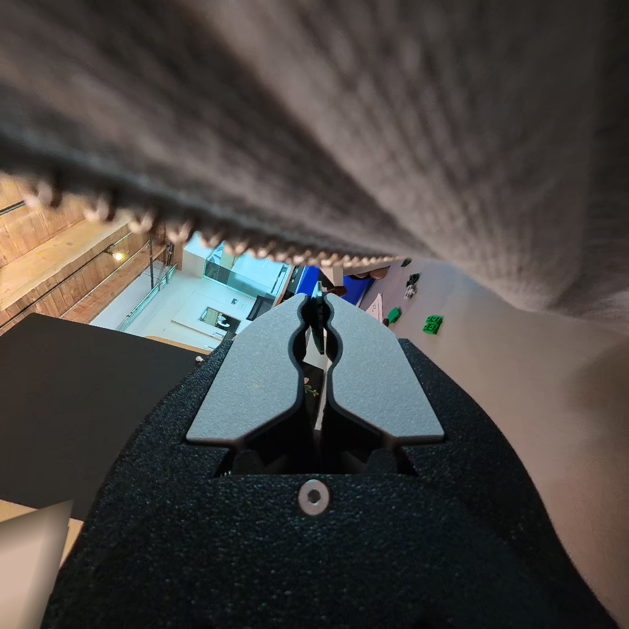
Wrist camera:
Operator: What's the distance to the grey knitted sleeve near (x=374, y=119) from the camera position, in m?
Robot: 0.034 m
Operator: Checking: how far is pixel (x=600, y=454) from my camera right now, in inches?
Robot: 4.2 in
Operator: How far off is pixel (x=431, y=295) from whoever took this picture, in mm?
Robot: 269 mm
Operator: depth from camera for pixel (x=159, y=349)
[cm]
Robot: 53.6 cm
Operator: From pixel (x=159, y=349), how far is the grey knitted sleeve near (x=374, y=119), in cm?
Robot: 60.4 cm
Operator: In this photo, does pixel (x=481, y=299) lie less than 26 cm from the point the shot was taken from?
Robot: yep
